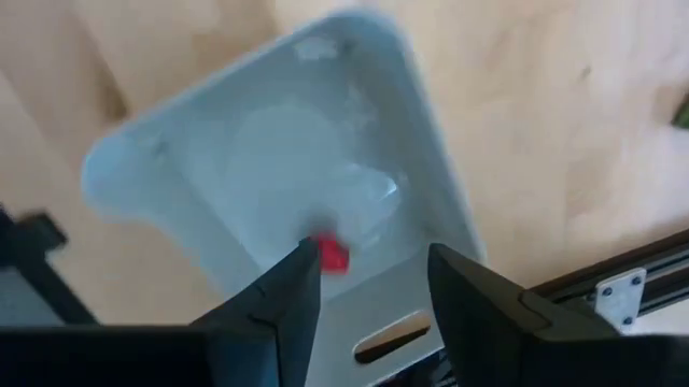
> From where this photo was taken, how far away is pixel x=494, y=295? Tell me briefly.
Maybe 7 cm.
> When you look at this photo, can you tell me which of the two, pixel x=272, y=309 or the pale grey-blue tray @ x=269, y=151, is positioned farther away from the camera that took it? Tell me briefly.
Looks like the pale grey-blue tray @ x=269, y=151.
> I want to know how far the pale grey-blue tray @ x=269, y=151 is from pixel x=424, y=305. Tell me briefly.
About 15 cm.
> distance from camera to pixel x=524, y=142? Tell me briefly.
It's 26 cm away.
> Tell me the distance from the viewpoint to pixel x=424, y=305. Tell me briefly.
Maybe 24 cm.
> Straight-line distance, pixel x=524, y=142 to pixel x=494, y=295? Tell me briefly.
~23 cm
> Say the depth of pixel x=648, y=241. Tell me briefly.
Pixel x=648, y=241 sits about 34 cm away.
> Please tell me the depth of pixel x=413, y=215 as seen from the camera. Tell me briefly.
The camera is 27 cm from pixel x=413, y=215.
